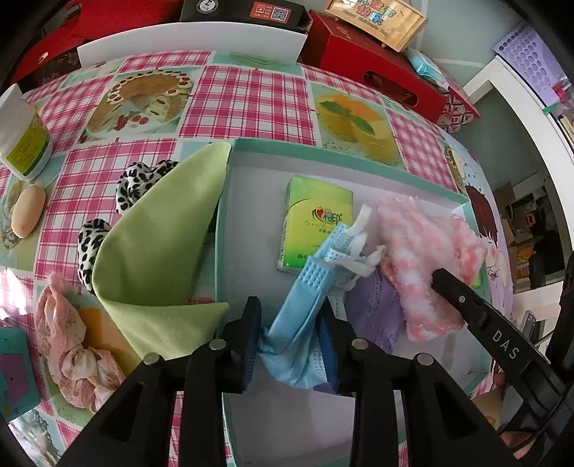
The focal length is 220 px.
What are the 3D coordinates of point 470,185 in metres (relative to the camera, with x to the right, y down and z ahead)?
(0.332, -0.111, 0.282)

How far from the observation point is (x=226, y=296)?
0.129 metres

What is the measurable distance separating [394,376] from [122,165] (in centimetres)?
21.6

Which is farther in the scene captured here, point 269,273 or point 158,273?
point 269,273

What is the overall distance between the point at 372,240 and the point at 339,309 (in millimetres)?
80

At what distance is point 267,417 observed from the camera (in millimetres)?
114

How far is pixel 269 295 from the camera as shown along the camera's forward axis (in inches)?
5.42

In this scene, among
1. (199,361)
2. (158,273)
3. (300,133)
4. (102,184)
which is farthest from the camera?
(300,133)

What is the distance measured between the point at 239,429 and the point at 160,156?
207mm

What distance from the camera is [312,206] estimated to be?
0.137 m

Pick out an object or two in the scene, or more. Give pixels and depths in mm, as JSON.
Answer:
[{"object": "tray", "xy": [322, 150], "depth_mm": 150}, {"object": "blue mask", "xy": [305, 305], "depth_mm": 97}]

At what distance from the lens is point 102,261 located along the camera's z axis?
72mm

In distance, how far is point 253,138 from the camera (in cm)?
13.3

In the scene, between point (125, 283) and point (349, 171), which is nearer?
point (125, 283)

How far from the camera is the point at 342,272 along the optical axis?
109 mm

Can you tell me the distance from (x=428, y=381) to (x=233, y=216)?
0.459ft

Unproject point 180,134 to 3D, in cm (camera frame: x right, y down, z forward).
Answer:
(-8.9, -9.4, 15.2)

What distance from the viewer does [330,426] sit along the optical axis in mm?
122
